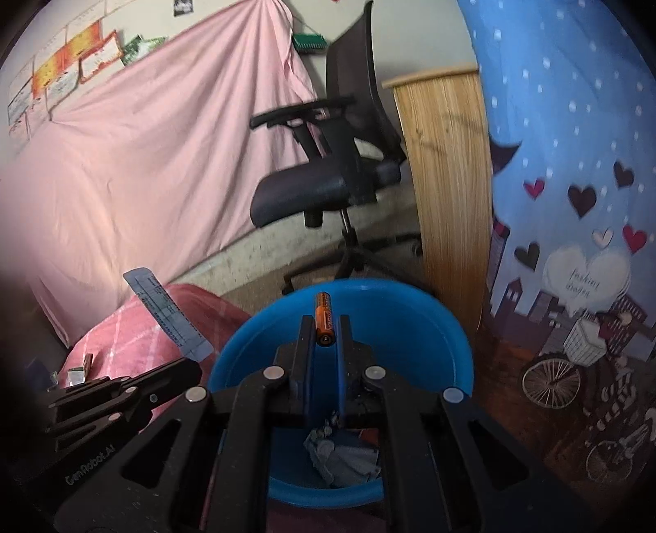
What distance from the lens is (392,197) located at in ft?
4.641

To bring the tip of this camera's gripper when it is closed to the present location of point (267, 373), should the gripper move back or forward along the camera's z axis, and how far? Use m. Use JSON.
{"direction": "back", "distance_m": 0.053}

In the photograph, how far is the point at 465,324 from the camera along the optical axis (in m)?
0.656

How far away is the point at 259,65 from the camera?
0.854 metres

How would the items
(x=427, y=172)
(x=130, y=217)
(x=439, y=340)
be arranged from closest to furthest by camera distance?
(x=439, y=340) < (x=427, y=172) < (x=130, y=217)

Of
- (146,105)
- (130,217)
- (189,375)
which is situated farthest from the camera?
(130,217)

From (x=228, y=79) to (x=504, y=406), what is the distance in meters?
1.368

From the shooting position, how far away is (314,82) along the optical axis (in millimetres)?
989

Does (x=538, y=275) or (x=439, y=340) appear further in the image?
(x=439, y=340)

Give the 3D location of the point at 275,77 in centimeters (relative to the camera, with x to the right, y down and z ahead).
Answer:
(-21.4, -82.1, 89.3)

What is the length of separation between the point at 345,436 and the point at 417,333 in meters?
0.257

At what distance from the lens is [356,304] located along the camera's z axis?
0.321 m

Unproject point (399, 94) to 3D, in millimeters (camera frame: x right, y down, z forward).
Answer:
(179, -393, 478)

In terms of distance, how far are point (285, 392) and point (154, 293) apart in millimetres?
125

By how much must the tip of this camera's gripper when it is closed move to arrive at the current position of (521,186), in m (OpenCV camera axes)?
(0.160, -0.097, 0.022)

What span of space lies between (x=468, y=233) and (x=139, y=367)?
647 millimetres

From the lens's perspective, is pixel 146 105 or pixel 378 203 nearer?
pixel 146 105

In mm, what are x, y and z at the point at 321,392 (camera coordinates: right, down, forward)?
(-4, 222, 387)

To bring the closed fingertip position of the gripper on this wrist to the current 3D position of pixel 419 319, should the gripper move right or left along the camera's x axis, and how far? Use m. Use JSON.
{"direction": "right", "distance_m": 0.107}

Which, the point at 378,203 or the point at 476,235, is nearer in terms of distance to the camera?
the point at 476,235

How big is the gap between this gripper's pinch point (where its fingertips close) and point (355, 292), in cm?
19.2

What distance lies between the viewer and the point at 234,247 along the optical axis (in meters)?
1.219

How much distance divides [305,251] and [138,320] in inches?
43.57

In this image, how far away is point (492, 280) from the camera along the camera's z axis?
21.9cm

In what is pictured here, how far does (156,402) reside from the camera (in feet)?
0.315

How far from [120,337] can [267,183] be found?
697 millimetres

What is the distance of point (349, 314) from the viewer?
0.327m
